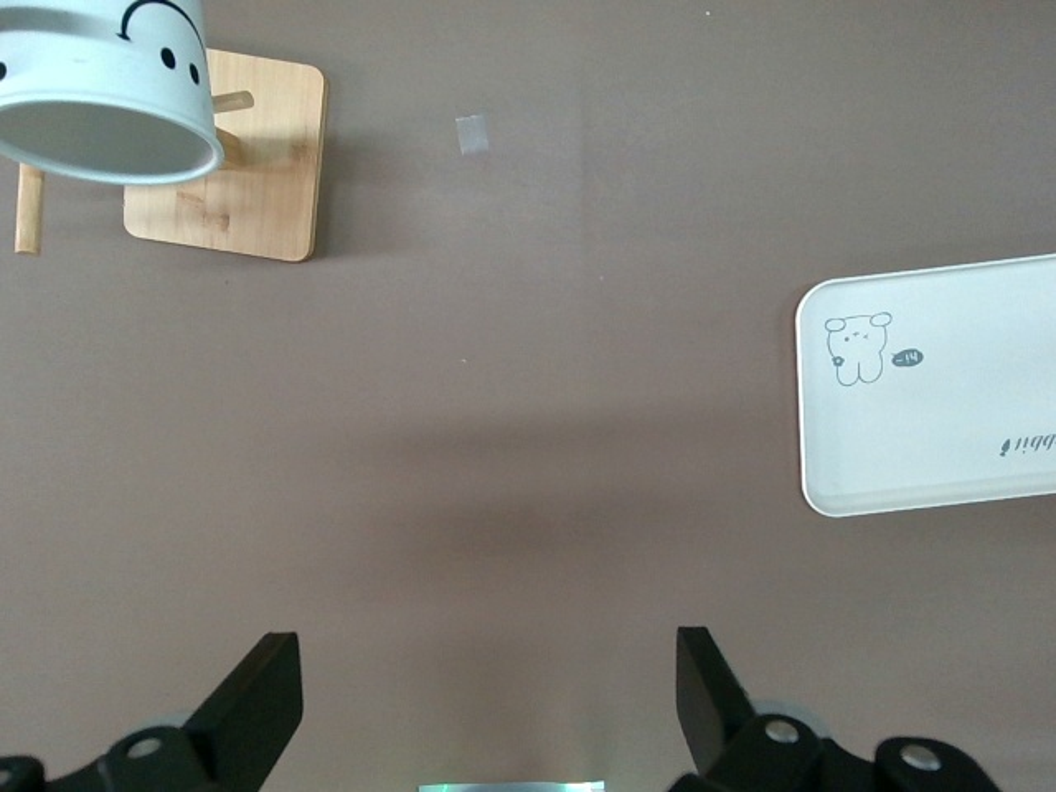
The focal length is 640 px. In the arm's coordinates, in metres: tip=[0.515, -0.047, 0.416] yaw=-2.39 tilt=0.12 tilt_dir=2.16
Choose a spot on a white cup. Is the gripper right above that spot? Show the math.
White cup: pixel (104, 78)
Where the gripper would land: (530, 374)
Error right in the picture ~ -0.166 m
Error up in the picture ~ 0.174 m
Picture right, in the arm's axes = (cos(yaw), sin(yaw)) = (cos(-2.39), sin(-2.39)) = (-0.731, -0.683)
Picture up, in the arm's axes = (-sin(yaw), cos(yaw)) = (0.683, -0.731)
Move = error right * picture right + error up * picture up = -0.166 * (-0.731, -0.683) + 0.174 * (0.683, -0.731) = (0.240, -0.014) m
Target = tip + move = (0.515, -0.047) + (0.240, -0.014) = (0.755, -0.061) m
Distance to move = sqrt(0.240**2 + (-0.014)**2) = 0.240 m
Lined up (within 0.02 m)? 0.240 >= 0.02, so no
